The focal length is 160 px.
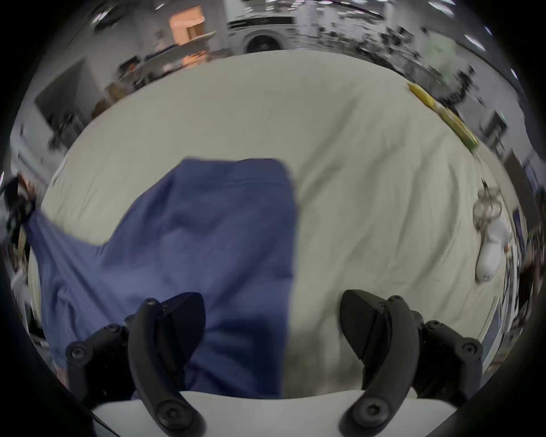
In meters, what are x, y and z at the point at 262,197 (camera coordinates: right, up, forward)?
(-0.013, 0.024, 0.179)

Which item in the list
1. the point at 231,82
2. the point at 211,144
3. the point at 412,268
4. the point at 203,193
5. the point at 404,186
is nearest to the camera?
the point at 412,268

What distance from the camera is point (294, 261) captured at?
15.0cm

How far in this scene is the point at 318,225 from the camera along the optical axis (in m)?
0.116

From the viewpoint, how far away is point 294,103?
0.186 meters

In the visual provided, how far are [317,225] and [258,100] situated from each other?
199 millimetres

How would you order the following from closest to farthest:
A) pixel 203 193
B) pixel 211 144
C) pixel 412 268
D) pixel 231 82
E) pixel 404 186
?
pixel 412 268 → pixel 404 186 → pixel 211 144 → pixel 203 193 → pixel 231 82

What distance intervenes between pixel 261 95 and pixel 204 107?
91 mm

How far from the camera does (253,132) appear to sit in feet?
0.526

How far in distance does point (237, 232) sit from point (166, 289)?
4.31 inches

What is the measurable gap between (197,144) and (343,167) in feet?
0.512

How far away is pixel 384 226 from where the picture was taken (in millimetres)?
113

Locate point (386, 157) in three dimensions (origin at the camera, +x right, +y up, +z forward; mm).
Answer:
(126, 68, 142)

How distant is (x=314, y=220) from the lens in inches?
4.64

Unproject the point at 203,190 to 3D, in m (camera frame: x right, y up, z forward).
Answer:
(-0.085, 0.035, 0.184)

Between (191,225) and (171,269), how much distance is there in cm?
5.8

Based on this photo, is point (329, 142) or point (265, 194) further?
point (265, 194)

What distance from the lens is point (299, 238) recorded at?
0.415 feet

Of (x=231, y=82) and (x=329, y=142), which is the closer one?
(x=329, y=142)

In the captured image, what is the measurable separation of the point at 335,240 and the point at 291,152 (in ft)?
0.295

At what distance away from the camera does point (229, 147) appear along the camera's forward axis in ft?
0.498

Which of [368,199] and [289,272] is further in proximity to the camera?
[289,272]

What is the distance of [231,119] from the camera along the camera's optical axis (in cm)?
17.4
